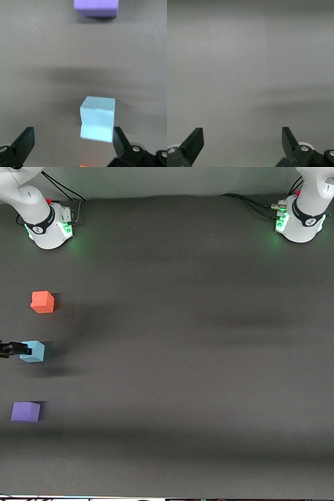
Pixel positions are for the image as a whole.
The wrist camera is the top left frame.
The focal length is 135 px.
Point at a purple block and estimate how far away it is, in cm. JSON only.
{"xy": [96, 7], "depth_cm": 18.9}
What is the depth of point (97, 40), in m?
0.256
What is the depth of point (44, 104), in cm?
32.7
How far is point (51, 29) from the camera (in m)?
0.273
